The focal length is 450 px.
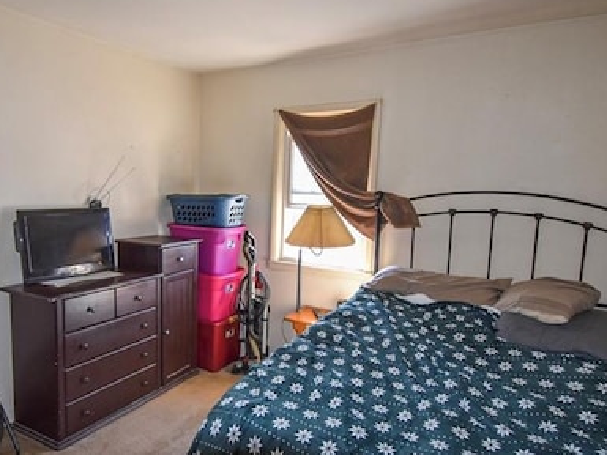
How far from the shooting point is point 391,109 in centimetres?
316

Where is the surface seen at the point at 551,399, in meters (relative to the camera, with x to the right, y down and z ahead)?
(0.81, 0.58, 1.65)

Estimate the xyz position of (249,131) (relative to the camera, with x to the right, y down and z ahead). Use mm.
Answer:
(-448, -772, 3635)

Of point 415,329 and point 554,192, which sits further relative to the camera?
point 554,192

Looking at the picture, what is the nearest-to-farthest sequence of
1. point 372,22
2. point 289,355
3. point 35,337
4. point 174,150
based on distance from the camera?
point 289,355 → point 35,337 → point 372,22 → point 174,150

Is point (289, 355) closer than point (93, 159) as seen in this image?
Yes

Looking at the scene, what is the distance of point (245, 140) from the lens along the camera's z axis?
12.0 feet

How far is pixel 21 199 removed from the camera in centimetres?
240

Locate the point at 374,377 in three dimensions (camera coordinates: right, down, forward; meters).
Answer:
(0.25, 0.55, 1.69)

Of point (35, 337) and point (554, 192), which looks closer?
point (35, 337)

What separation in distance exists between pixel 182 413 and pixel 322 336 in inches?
49.7

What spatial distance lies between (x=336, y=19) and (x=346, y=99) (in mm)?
735

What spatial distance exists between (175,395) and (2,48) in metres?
2.34

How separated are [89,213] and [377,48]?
85.9 inches

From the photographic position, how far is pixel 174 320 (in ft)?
9.89

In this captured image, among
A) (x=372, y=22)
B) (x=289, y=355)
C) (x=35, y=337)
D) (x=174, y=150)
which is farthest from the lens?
(x=174, y=150)

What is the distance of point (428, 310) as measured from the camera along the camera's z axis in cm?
245

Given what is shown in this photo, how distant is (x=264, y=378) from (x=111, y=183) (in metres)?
2.05

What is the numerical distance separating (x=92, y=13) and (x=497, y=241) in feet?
8.84

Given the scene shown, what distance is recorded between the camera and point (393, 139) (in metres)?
3.17

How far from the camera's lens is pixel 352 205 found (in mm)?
3234

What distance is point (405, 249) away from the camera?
3.16 m

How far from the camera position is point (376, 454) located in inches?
47.6
